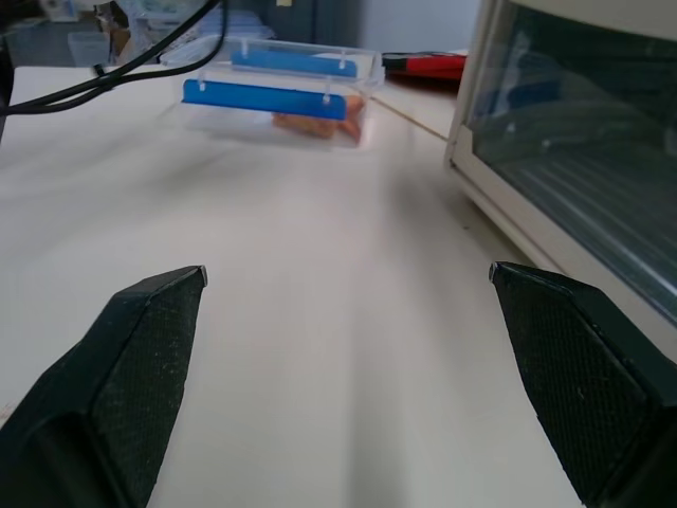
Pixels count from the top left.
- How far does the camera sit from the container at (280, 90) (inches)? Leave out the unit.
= 14.5
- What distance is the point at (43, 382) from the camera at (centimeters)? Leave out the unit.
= 5.7
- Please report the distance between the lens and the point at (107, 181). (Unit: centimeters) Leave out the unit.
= 32.2
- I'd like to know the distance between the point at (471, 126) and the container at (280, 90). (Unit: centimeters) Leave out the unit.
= 16.7
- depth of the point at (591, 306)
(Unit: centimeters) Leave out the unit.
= 7.0
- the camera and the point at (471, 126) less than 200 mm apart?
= no
